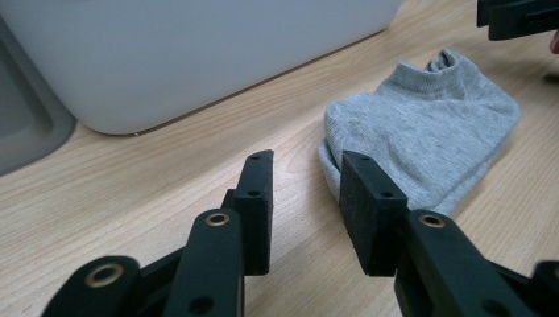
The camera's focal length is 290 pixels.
**Compute the depth of the point at (437, 89) in camera coordinates. Report lengths in mm. No need to be exact. Answer in JSON.**
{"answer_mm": 187}

**Compute the depth of the point at (232, 19) in camera coordinates. Report lengths in mm. No need to be exact. Answer in JSON.**
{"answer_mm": 150}

**Compute the depth of the point at (306, 13) in camera coordinates. Report lengths in mm. No need to be exact. Answer in JSON.**
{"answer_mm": 187}

**Compute the depth of the point at (132, 62) in camera coordinates. Report lengths in mm. No need to be exact. Answer in JSON.**
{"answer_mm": 129}

**Compute the depth of the point at (28, 144) in camera coordinates. Report lengths in mm. No need to be exact. Answer in JSON.**
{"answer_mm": 147}

